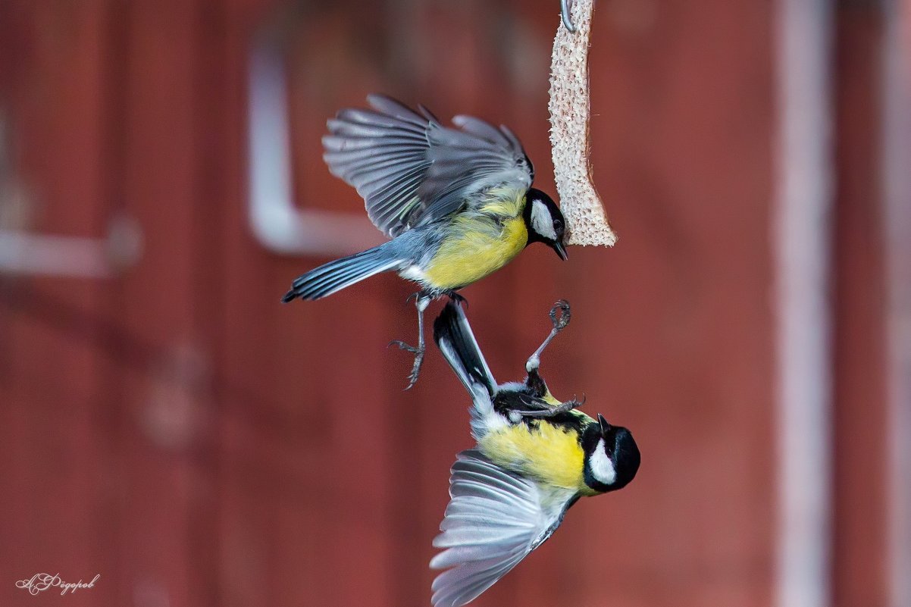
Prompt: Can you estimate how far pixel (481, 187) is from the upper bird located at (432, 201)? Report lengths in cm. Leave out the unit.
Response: 2.6

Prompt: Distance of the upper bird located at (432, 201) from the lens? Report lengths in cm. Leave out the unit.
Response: 64.9

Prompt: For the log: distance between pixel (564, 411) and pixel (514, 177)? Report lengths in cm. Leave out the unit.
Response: 12.2

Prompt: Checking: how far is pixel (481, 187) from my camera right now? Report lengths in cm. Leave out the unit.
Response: 63.8

